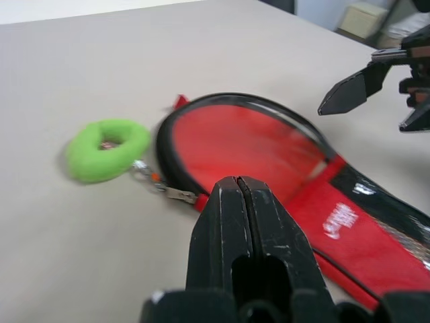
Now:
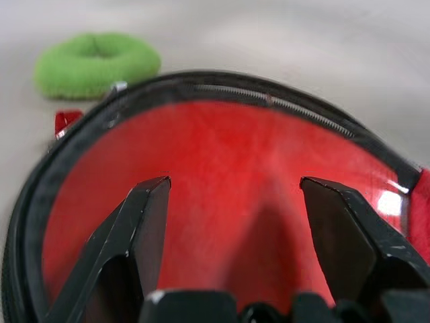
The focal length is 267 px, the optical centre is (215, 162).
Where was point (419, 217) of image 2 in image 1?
[334, 171]
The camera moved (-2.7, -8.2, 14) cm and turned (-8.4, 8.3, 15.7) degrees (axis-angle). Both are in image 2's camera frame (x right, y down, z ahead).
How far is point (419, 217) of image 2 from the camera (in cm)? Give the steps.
Same point in image 1: (334, 171)
Lens distortion: too large to triangulate
Depth by eye ≈ 12.5 cm
